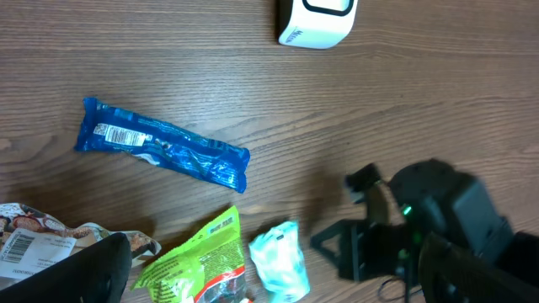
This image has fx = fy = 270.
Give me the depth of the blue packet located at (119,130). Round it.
About 29 centimeters from the camera.

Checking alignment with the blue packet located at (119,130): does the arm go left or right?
left

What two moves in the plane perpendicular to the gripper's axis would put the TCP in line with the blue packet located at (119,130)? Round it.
It's 16 centimeters to the left and 3 centimeters down.

